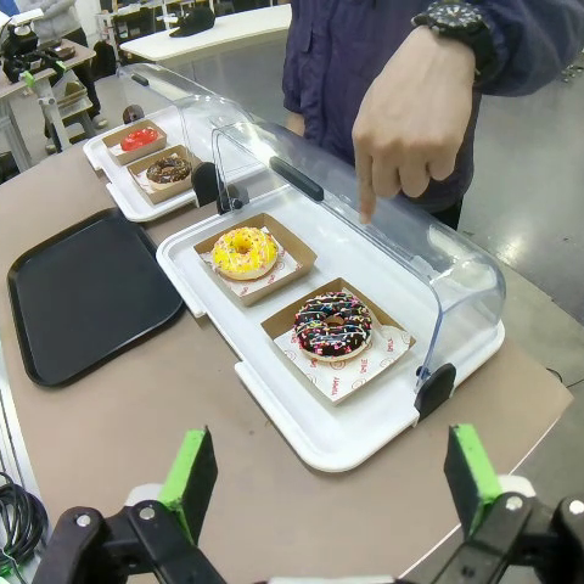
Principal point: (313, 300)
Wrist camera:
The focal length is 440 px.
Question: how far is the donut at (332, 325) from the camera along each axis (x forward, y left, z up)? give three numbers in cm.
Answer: (52.0, -2.3, -2.9)

